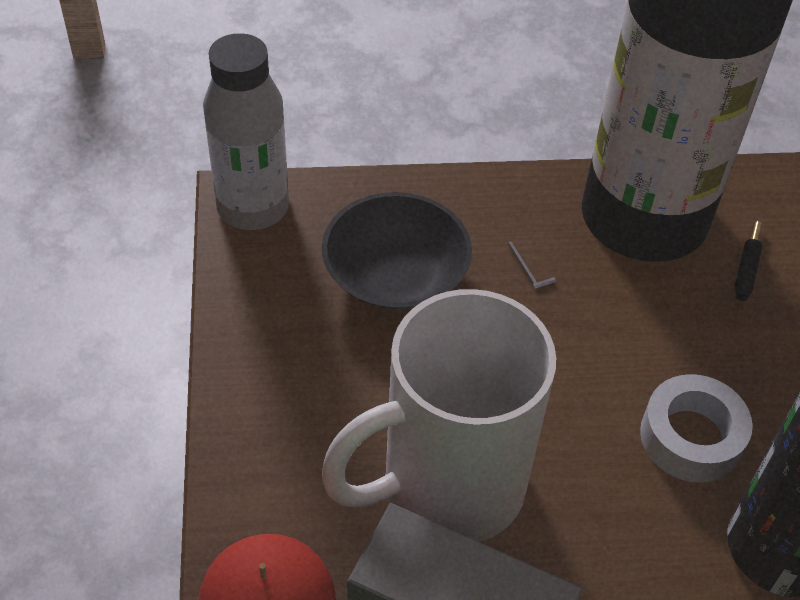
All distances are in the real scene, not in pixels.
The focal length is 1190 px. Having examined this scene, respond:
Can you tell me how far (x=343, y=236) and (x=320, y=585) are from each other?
225 millimetres

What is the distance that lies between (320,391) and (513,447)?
0.474ft

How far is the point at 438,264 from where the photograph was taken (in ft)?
2.182

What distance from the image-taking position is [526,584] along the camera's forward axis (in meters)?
0.487

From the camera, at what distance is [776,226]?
2.290ft

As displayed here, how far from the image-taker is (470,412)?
0.596 m

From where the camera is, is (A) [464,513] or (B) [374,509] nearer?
(A) [464,513]

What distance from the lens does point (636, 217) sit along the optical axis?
65.4 centimetres

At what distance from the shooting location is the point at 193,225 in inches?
66.51

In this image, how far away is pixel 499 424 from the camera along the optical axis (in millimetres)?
483

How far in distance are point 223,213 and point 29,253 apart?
41.42 inches

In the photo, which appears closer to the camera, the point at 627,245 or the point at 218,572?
the point at 218,572

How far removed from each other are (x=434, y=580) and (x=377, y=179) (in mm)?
293

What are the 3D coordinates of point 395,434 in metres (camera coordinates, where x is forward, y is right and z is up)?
(0.526, -0.002, -0.060)

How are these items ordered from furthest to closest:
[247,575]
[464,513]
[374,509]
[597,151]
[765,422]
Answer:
1. [597,151]
2. [765,422]
3. [374,509]
4. [464,513]
5. [247,575]

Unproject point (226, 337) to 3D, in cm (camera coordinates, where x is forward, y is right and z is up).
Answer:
(63.6, -9.3, -2.0)

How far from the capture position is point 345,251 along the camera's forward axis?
664 mm

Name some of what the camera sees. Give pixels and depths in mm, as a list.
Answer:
- plug (748, 265): 666 mm
